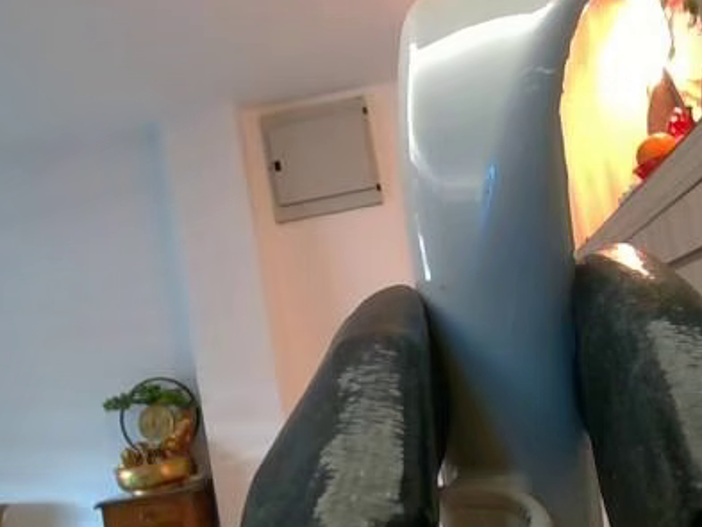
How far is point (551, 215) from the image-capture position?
0.295ft

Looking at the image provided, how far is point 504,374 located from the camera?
8.3 centimetres

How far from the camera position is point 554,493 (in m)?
0.083

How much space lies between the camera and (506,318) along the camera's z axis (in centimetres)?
8.4

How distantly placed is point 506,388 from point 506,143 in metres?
0.031

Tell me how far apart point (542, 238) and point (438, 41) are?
0.096 feet

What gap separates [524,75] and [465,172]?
1.4cm

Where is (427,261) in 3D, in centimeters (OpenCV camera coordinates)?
(1.0, 0.0, 9.5)

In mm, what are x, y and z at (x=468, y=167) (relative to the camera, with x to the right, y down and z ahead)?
(15, -12, 92)

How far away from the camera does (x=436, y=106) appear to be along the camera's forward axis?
9.4cm

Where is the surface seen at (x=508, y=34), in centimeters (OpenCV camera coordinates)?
(2.0, -2.9, 9.2)

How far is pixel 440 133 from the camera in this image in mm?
94

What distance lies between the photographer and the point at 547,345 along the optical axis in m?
0.082

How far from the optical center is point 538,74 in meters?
0.092

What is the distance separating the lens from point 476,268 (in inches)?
3.47

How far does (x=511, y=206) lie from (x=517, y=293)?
11mm
